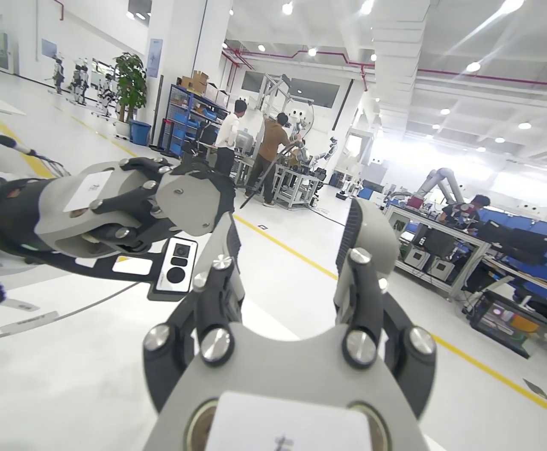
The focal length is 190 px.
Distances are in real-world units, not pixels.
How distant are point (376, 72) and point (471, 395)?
5182 mm

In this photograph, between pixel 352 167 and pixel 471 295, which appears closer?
pixel 471 295

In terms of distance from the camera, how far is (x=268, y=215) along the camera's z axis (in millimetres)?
3293

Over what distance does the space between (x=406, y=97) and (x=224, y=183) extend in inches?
227.07

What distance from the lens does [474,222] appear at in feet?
8.992

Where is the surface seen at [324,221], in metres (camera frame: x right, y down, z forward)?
(0.760, 0.234, 4.149)

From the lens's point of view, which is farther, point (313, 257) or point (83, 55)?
point (83, 55)

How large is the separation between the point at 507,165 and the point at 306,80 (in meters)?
5.888

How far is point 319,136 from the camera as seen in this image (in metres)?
5.857

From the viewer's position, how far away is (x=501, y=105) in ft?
13.068

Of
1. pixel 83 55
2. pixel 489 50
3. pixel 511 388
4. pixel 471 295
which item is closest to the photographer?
pixel 511 388

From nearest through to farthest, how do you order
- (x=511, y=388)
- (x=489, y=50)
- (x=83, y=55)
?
(x=511, y=388) → (x=489, y=50) → (x=83, y=55)

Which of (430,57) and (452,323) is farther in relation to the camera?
(430,57)

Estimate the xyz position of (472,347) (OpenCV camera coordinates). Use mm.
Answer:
(1701, 1270, 1776)

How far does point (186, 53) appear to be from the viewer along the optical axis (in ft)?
13.022

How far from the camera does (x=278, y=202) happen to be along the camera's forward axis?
13.835 ft

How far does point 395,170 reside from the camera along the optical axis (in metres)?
5.837

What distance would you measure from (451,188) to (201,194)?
3.710 metres

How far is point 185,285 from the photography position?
208 mm

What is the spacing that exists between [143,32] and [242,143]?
4314 millimetres

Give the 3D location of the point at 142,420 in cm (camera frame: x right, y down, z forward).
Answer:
(-19.7, 28.1, 25.3)

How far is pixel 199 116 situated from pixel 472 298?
5.766m

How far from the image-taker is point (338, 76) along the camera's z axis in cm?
556.0
